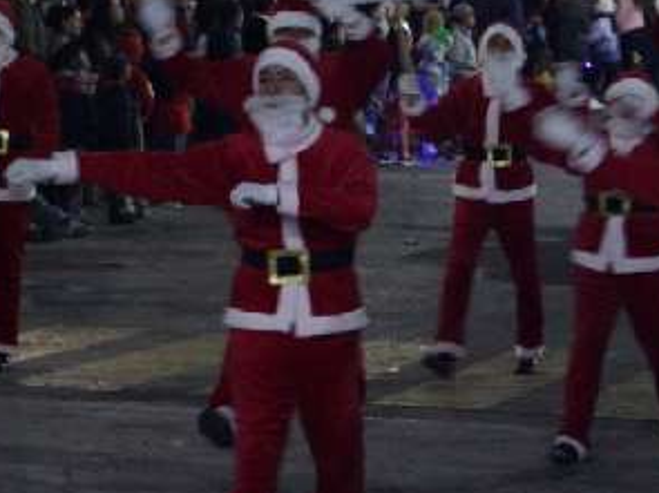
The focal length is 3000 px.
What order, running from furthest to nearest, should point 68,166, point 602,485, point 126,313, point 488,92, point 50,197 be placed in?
point 50,197, point 126,313, point 488,92, point 602,485, point 68,166

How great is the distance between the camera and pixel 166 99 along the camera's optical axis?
21.7 metres

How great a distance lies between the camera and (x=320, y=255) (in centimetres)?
998

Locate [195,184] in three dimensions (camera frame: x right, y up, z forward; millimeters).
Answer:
(-444, 208, 9988)

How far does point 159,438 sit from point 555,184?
1146 cm

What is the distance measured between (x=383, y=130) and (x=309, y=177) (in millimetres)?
15643

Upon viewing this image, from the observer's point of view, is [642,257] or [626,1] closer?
[642,257]

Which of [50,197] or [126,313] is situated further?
[50,197]

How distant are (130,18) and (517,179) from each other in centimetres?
722

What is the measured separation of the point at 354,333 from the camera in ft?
32.9

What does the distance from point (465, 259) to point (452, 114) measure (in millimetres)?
732

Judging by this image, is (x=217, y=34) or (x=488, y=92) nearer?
(x=488, y=92)

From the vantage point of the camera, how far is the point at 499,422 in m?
13.5

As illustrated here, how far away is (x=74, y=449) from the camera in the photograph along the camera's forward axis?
501 inches

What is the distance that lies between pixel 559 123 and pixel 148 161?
1450mm

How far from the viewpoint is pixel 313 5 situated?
44.0ft

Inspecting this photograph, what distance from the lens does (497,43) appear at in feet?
46.3

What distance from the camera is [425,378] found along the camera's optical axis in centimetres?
1486

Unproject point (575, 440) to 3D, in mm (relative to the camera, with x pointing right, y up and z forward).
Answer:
(1023, -810, 12477)

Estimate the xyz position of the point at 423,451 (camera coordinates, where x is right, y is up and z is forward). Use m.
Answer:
(0.40, -0.87, 12.75)

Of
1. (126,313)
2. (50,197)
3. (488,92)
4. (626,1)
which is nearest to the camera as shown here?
(488,92)

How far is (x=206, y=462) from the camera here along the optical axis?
1252 cm

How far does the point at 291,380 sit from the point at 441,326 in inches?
193
